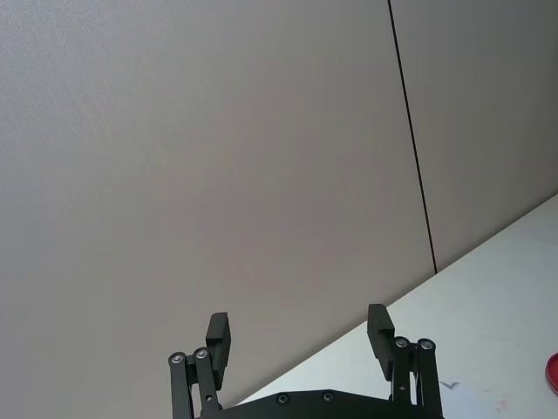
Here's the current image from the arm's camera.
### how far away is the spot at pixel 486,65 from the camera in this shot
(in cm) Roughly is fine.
55

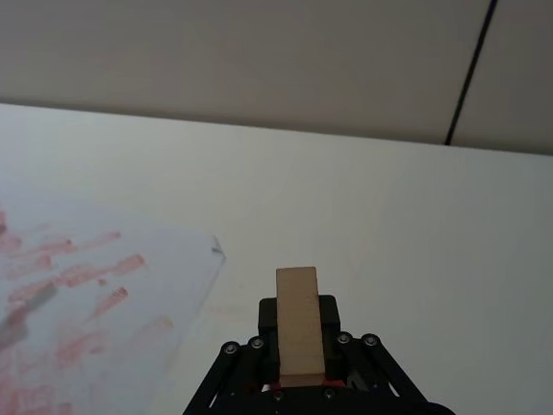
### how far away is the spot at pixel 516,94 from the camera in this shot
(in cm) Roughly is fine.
31

